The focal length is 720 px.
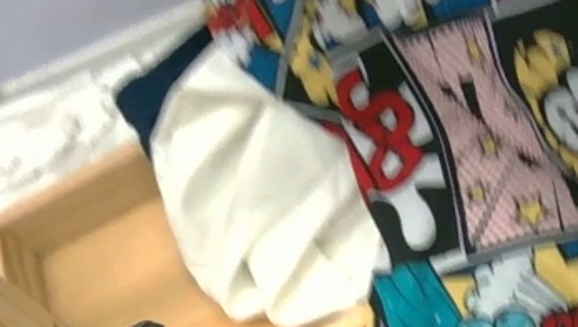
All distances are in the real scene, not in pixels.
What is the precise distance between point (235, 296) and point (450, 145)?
0.568ft

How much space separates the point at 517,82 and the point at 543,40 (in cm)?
4.2

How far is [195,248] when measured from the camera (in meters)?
0.502

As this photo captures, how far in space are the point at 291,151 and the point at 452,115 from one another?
12.3cm

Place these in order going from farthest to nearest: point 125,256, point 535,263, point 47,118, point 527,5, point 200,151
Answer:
point 47,118
point 125,256
point 200,151
point 535,263
point 527,5

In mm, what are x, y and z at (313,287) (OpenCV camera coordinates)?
(16, 77, 446)

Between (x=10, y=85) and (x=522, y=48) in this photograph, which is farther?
(x=10, y=85)

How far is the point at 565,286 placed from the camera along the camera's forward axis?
0.359 meters

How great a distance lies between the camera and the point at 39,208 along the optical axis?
57.0cm

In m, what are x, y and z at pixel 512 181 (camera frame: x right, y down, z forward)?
(0.123, 0.009, 0.382)

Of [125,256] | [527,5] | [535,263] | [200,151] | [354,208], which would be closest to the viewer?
[527,5]

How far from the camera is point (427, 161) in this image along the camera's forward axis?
16.11 inches

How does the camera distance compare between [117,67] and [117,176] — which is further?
[117,67]

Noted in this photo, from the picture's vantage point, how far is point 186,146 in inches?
20.24

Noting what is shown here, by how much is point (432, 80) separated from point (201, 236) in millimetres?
199

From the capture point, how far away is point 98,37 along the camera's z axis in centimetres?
77.6

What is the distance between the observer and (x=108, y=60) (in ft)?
2.456

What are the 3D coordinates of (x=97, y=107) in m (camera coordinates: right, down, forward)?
(-0.170, -0.049, 0.704)

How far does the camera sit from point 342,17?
0.397m

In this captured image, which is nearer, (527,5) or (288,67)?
(527,5)

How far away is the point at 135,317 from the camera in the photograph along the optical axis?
0.524m

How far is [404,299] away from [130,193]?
10.77 inches

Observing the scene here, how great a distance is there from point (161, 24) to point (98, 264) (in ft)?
0.920
